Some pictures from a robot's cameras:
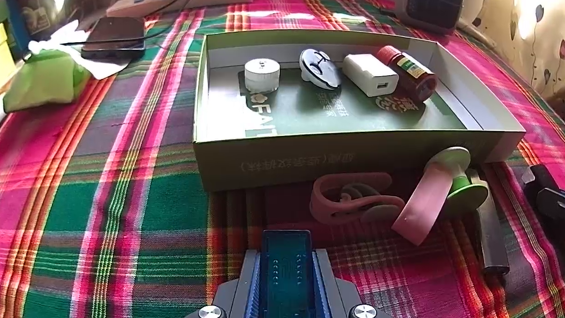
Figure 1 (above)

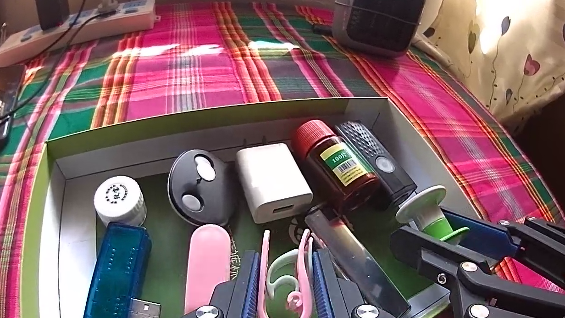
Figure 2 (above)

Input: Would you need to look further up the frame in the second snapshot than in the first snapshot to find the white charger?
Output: no
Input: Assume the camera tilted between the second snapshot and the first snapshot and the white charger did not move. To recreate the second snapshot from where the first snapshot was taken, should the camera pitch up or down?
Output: up
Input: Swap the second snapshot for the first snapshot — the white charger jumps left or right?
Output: right
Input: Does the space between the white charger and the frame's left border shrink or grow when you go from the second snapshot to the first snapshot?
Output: grow
